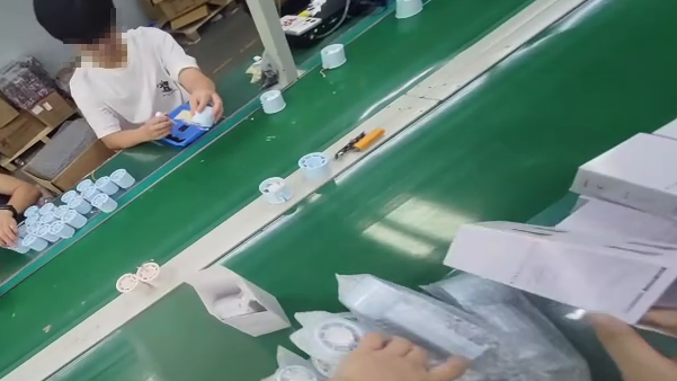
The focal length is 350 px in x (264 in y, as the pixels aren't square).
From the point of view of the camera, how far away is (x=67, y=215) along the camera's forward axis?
32.11 inches

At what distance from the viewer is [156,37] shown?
109.6 cm

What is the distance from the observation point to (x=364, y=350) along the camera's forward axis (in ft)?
1.479

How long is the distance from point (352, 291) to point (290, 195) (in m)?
0.344

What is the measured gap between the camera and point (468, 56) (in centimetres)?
107.3

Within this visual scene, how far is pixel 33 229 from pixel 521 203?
1.114 metres

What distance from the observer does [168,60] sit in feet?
3.653

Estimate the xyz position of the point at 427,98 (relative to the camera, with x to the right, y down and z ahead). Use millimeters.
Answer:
(156, -248, 983)

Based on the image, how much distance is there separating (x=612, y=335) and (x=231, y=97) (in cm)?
105.0

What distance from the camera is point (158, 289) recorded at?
675mm

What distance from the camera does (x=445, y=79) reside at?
40.12 inches

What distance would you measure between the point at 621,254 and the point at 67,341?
86.0 cm

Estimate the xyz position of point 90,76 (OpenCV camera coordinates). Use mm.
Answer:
(-743, -518, 1025)

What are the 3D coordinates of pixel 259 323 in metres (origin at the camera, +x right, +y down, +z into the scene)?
(-0.104, 0.277, 0.556)

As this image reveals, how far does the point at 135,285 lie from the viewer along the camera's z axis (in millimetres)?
625

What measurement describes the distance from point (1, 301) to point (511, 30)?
1511mm

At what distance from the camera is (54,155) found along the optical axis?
162.8 centimetres

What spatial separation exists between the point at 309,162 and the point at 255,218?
0.605 feet
